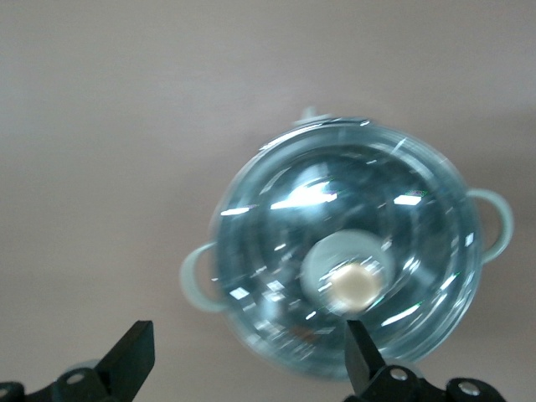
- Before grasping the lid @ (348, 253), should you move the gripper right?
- yes
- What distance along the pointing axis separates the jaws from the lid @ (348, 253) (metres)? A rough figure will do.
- 0.11 m
